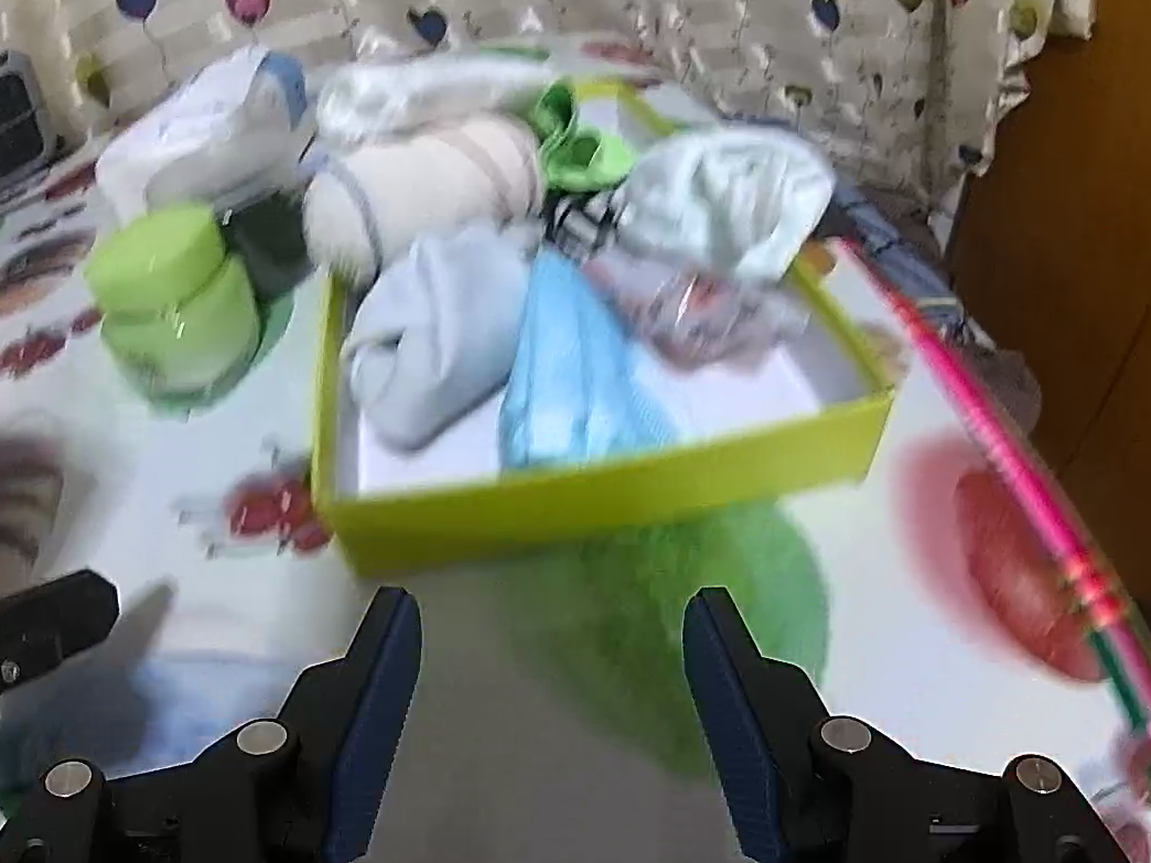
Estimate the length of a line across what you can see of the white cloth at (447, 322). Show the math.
Physical span ≈ 6.5 cm
Edge pixels: (360, 407), (519, 254)
Span in pixels = √((519 - 360)² + (407 - 254)²) = 221 px
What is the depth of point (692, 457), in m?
0.157
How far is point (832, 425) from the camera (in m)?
0.160
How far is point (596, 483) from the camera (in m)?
0.158
